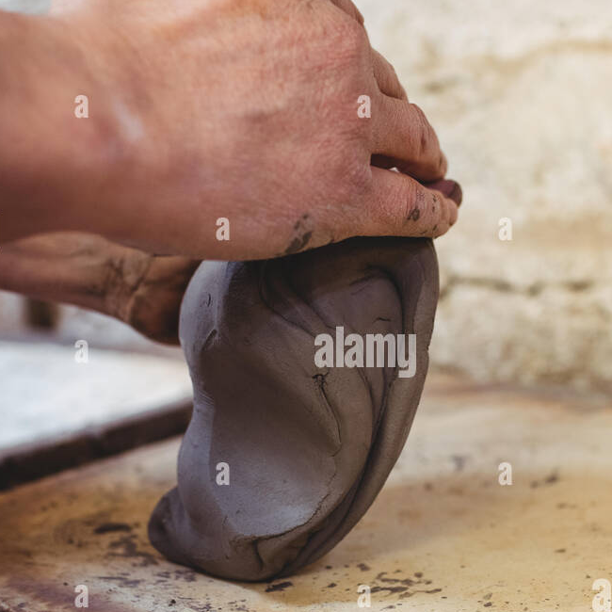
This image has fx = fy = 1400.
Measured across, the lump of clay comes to 74 millimeters.
